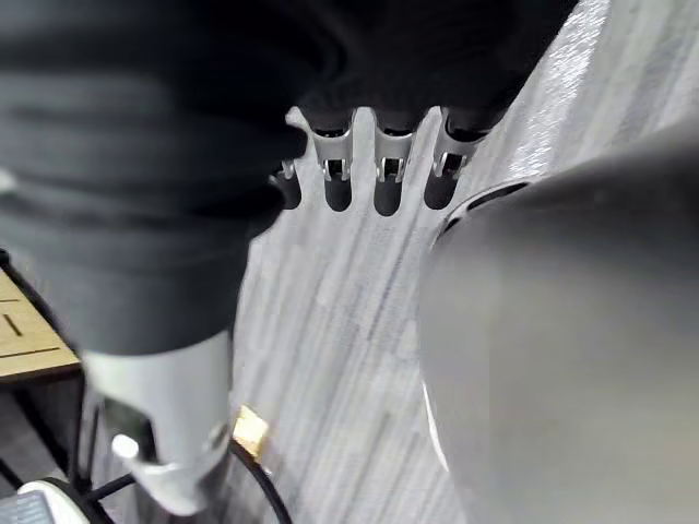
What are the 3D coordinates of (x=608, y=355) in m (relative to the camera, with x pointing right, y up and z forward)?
(0.112, -0.033, 0.137)

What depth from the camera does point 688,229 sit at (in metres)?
0.136

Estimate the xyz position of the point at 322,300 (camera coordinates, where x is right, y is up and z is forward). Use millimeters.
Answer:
(-41, -60, 771)

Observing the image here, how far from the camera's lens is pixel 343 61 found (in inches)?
2.49

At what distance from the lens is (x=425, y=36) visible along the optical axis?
0.200 ft

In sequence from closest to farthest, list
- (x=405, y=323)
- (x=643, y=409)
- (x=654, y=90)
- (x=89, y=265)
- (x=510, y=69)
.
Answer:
(x=89, y=265) < (x=510, y=69) < (x=643, y=409) < (x=654, y=90) < (x=405, y=323)

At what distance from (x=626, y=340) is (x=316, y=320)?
2.220ft

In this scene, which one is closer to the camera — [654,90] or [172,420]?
[172,420]

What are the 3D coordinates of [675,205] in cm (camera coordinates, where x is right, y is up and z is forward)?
(15.4, 3.2, 15.0)

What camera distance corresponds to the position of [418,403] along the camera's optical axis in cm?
66.9

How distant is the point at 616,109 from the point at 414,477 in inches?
28.76

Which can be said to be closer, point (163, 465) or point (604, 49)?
point (163, 465)

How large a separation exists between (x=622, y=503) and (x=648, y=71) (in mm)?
595

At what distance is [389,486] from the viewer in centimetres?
70.7

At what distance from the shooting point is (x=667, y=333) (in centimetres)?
12.4

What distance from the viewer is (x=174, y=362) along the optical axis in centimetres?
6.3

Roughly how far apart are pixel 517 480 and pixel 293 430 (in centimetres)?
74.5

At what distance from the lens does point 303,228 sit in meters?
0.789

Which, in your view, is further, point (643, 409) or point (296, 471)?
point (296, 471)

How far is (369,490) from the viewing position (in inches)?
28.73

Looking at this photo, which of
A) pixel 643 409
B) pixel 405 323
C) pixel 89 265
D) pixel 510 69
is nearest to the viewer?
pixel 89 265

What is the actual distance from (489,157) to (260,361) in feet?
2.310

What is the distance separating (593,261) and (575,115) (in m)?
0.479
